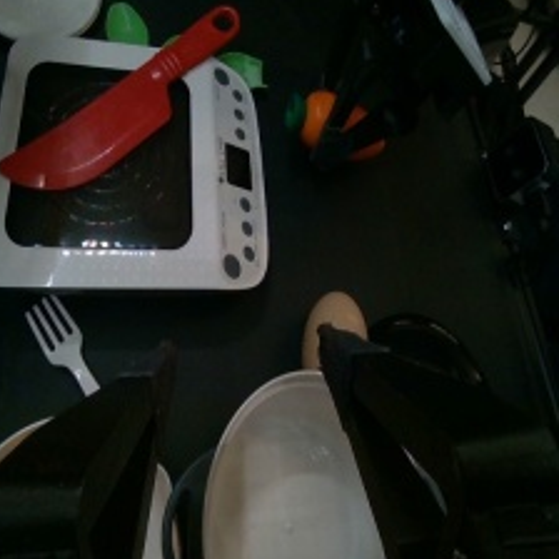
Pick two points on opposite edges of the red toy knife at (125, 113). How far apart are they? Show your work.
True span: about 17.6 cm
Edge pixels: (26, 185), (231, 38)
Apparent span = sqrt((231 - 26)^2 + (185 - 38)^2) = 252 px
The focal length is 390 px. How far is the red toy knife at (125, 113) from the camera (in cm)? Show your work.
Depth = focal length * true span / apparent span = 390 * 17.6 / 252 = 27.2 cm
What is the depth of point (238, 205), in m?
0.272
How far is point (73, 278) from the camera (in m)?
0.228
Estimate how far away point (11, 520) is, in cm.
6.9
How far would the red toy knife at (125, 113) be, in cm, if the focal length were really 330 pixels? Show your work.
Depth = focal length * true span / apparent span = 330 * 17.6 / 252 = 23.0 cm
